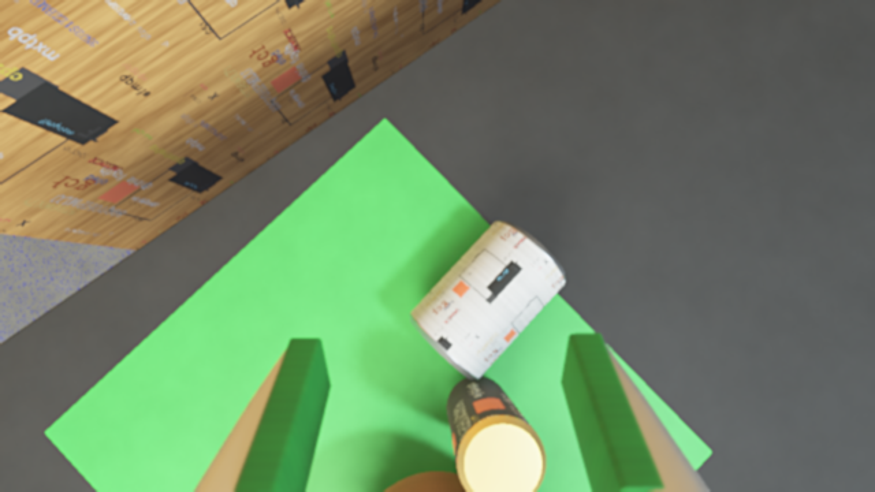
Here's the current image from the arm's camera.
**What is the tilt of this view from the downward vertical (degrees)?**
around 5°

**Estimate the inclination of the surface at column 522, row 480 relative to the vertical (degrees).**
around 90°

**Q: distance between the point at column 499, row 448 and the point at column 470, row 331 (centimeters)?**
around 8.7 centimetres

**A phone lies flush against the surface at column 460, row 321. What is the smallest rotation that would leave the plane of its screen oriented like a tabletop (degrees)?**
around 11°

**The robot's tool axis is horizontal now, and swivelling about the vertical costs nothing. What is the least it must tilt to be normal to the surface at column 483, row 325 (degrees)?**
around 78°

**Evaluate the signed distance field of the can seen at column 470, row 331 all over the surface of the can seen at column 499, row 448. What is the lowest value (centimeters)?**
around 0.4 centimetres

